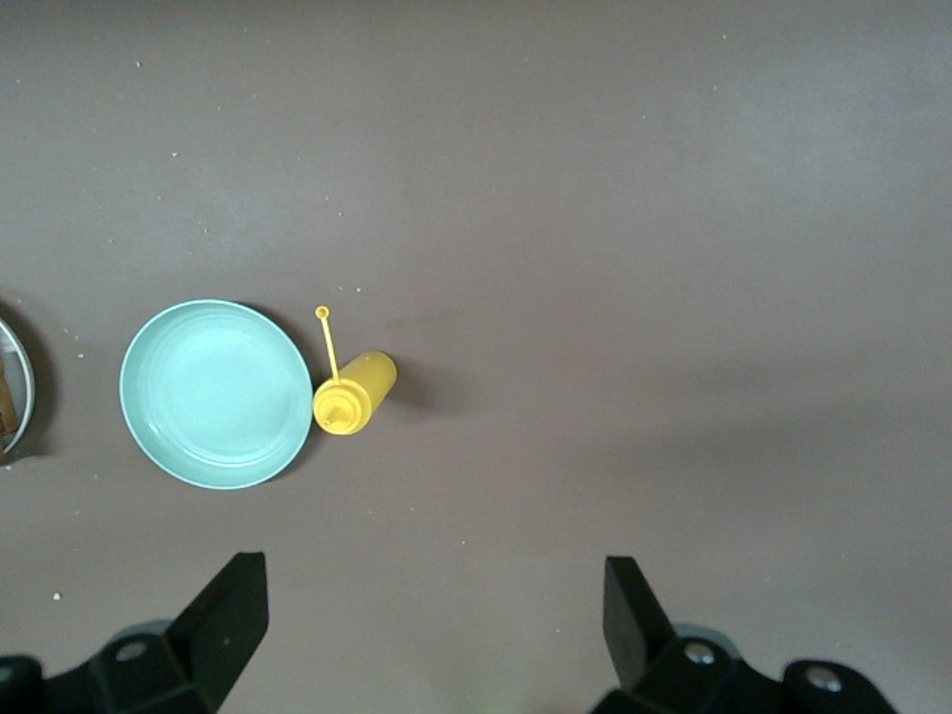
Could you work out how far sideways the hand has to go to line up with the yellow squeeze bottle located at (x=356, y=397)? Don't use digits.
Left by three inches
